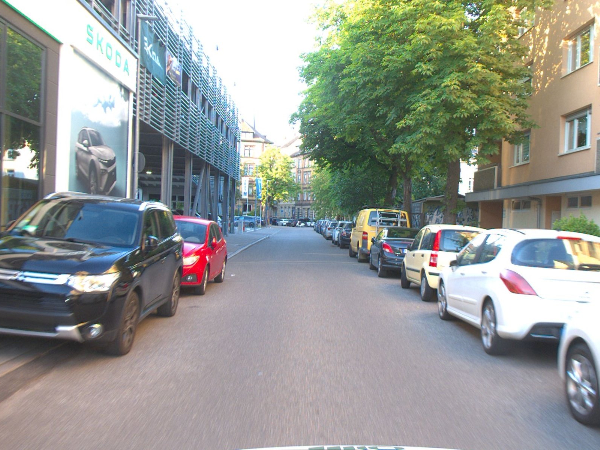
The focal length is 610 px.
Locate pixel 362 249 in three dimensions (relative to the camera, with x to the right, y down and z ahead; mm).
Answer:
(2295, 861, 22125)

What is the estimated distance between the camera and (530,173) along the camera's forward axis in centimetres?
2507

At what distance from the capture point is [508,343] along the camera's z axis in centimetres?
694

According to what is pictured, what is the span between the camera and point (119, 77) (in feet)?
54.5

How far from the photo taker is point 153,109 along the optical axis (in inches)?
916

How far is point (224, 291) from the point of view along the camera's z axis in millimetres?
12551

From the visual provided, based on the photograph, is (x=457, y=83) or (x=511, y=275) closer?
(x=511, y=275)

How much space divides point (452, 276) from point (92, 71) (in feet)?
33.6

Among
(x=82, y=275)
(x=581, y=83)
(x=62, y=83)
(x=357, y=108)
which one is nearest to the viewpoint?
(x=82, y=275)

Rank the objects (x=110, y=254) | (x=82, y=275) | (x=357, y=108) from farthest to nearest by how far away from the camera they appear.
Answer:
(x=357, y=108)
(x=110, y=254)
(x=82, y=275)

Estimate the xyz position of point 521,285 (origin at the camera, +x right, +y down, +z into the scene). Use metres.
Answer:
(2.49, 0.65, 6.70)

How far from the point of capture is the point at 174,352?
6.84m

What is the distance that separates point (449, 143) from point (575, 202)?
651cm

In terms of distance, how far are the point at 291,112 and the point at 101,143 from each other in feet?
75.7

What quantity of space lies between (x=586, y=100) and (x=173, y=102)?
16.0 m

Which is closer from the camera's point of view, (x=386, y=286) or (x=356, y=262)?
(x=386, y=286)

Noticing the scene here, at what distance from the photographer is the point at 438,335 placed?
8116 mm

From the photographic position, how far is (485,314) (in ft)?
25.1

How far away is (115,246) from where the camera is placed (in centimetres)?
693

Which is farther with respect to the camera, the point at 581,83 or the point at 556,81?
the point at 556,81

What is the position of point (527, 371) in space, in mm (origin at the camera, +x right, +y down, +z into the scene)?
(2419, 1489, 6362)

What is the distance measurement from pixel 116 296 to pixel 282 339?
2213 millimetres

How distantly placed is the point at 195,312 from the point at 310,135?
28.1 meters
